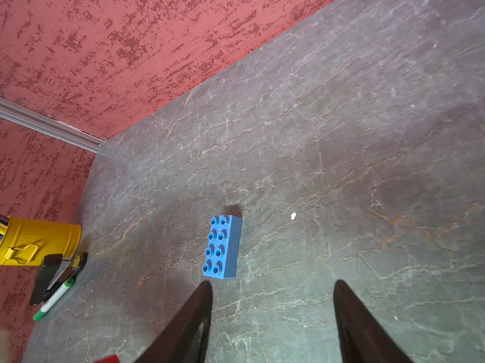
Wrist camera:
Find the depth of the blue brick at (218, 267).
About 21.8cm
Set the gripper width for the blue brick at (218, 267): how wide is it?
About 3.7cm
